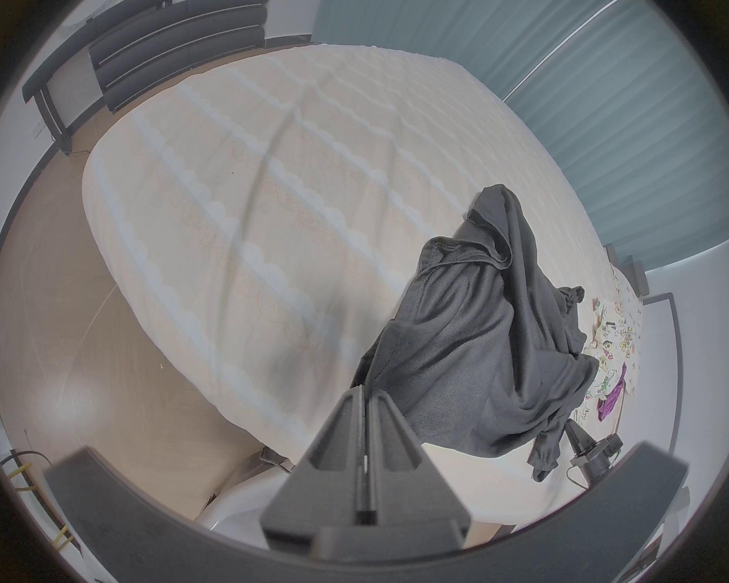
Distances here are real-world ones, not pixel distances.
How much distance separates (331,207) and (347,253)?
1.92 inches

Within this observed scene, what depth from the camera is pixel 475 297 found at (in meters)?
0.18

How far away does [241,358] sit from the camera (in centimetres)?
13.1

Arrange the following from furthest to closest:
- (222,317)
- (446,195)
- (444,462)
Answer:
(446,195) → (444,462) → (222,317)

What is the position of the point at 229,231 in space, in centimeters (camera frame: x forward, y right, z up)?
(14.2, -11.1, 4.9)

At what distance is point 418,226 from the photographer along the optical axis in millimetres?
209

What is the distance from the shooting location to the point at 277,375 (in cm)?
13.6

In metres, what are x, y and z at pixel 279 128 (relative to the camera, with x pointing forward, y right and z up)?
(0.177, -0.097, 0.184)

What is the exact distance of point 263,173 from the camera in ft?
0.53

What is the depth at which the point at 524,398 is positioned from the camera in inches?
7.06

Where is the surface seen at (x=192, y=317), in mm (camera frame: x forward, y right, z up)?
(123, -131, -20)

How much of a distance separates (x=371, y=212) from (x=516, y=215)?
200 millimetres

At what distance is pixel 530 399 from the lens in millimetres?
186

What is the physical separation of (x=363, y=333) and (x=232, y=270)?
0.383ft

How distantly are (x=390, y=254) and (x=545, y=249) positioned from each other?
0.37 m

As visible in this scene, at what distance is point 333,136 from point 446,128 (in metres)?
0.24

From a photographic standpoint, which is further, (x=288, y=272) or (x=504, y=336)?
(x=504, y=336)

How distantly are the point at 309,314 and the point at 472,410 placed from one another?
164 mm

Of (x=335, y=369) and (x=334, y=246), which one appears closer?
(x=335, y=369)

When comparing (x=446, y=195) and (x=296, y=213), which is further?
(x=446, y=195)

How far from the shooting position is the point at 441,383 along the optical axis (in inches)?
5.84

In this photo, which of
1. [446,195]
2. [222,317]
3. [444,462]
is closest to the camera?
[222,317]

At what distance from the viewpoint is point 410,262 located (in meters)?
0.20
